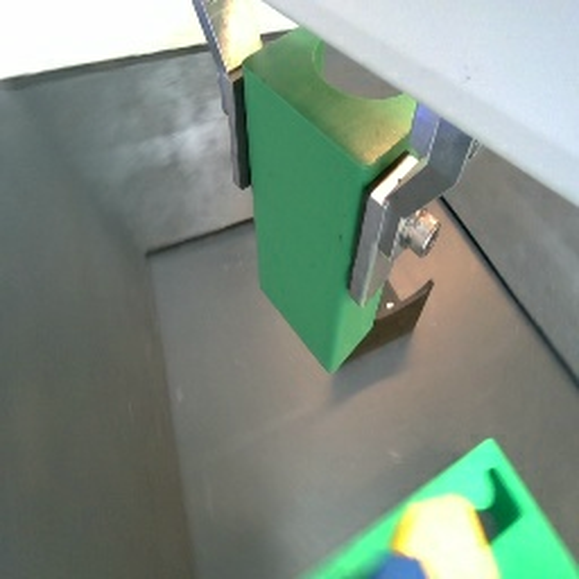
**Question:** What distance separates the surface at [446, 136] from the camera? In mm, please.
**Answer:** 85 millimetres.

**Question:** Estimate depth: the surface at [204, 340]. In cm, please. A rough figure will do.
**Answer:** 46 centimetres.

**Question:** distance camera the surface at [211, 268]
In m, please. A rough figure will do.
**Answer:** 0.52 metres.

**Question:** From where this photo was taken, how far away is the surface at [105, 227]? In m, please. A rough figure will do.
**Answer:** 0.47 metres.

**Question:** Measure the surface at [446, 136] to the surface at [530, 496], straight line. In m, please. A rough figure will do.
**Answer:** 0.43 metres.

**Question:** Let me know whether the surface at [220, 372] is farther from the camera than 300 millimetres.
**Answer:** Yes.

